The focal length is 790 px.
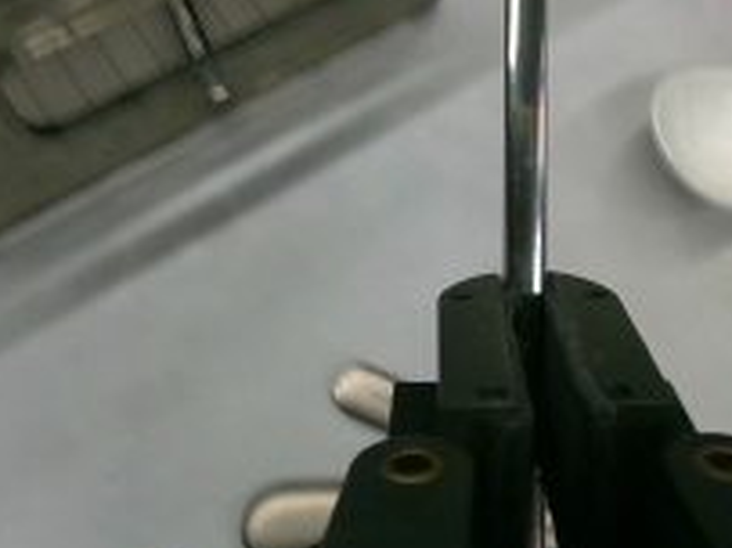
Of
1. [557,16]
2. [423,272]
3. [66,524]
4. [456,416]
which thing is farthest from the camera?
[557,16]

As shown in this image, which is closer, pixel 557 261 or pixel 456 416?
pixel 456 416

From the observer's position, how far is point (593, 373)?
0.080m

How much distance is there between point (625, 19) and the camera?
0.754 feet

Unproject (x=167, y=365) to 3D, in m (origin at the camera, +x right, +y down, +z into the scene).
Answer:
(-0.046, 0.022, 0.192)

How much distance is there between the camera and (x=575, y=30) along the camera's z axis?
0.746 feet

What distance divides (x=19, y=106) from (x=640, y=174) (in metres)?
0.154

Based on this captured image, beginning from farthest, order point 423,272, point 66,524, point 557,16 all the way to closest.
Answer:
point 557,16
point 423,272
point 66,524

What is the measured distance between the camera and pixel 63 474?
0.184m

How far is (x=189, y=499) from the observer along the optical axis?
0.603 ft

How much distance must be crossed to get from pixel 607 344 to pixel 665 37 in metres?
0.176

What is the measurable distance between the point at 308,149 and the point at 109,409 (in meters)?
0.081

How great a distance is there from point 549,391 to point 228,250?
4.94 inches

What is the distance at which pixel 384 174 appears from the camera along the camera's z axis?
21.0 cm

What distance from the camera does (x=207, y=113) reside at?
0.660 feet

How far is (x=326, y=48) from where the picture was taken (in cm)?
20.7

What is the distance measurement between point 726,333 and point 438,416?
15.2cm

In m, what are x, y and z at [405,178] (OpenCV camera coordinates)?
(0.011, -0.026, 0.210)

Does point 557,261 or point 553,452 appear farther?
point 557,261

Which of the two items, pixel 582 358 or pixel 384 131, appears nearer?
pixel 582 358

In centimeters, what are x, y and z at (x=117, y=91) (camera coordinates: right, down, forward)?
(-5.1, -3.8, 17.2)

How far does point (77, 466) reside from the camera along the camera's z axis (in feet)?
0.605

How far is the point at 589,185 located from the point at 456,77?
48mm
